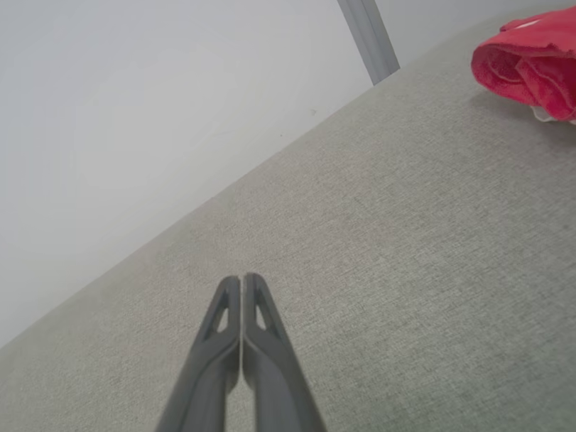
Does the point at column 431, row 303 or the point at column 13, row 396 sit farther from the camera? the point at column 13, row 396
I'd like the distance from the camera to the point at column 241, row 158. 24.6 in
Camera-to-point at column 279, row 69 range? 23.0 in
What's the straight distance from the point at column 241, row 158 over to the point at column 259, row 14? 8.9 in
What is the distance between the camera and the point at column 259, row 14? 21.3 in
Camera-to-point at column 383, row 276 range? 8.3 in
